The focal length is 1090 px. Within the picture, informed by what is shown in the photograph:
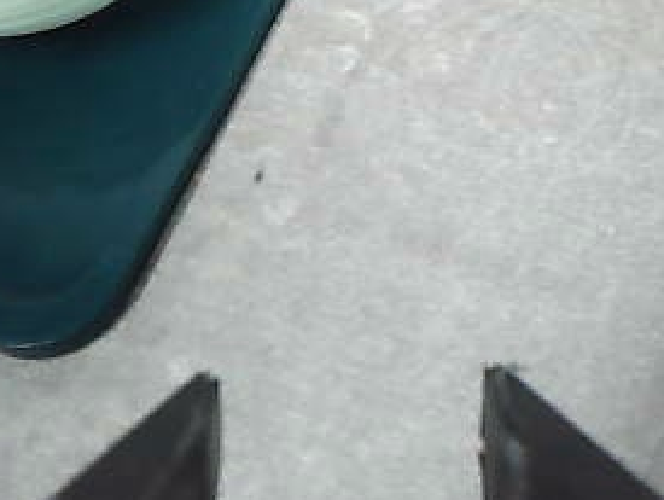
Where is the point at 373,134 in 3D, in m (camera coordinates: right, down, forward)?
(0.012, -0.034, 0.314)

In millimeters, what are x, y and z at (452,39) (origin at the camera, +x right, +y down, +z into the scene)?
(37, -63, 325)

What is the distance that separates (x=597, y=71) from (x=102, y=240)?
0.150m

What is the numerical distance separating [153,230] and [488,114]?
101mm

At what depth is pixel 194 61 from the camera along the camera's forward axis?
327 millimetres

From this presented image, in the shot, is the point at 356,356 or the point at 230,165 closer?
the point at 356,356

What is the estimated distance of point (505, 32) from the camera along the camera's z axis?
32.3cm

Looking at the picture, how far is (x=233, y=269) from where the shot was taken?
0.993ft

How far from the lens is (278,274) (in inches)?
11.82

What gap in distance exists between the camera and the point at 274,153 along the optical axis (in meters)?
0.316

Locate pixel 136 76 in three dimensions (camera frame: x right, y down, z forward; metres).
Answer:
(-0.059, -0.053, 0.328)

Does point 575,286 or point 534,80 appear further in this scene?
point 534,80

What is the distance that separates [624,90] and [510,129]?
0.035m

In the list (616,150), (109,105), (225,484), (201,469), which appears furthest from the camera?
(109,105)

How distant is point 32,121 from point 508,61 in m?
0.143

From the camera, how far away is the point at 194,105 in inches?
12.60

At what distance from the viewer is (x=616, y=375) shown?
27.8 centimetres

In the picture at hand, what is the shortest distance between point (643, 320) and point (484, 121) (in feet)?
0.235

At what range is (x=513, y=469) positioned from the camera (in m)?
0.105

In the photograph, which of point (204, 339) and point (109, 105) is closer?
point (204, 339)

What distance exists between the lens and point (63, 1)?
0.293 m

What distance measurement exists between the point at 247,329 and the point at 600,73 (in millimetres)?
125

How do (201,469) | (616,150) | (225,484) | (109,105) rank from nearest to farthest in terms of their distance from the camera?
(201,469), (225,484), (616,150), (109,105)
